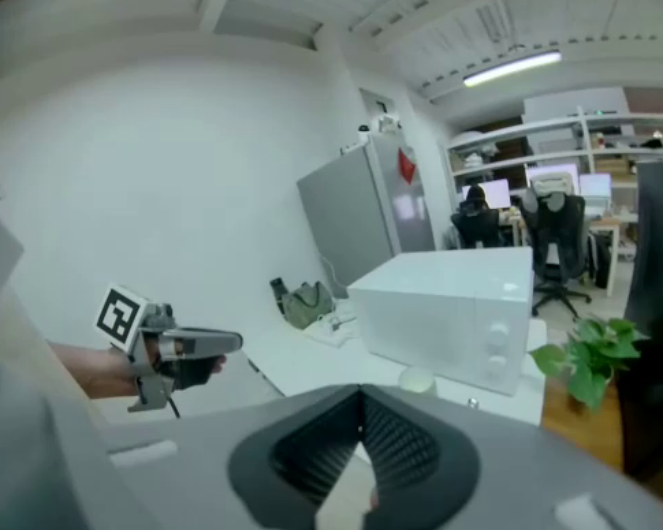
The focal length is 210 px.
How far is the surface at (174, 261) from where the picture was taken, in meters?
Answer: 0.849 meters
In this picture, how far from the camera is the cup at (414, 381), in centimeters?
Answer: 36.6 centimeters
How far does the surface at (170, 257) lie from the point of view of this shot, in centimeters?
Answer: 83.8 centimeters
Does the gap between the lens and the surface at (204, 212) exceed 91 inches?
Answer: no
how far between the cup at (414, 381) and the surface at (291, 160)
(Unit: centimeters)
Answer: 128.0 centimeters
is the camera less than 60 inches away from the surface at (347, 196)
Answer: yes
